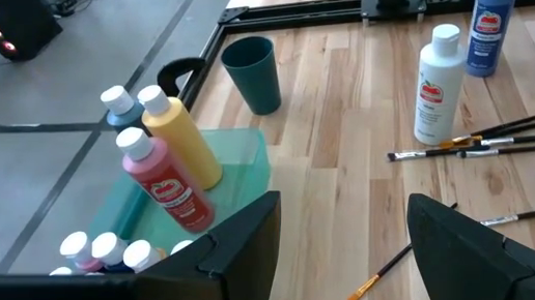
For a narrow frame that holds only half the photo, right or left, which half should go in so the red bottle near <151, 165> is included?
left
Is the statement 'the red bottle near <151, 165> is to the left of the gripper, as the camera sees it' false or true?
true
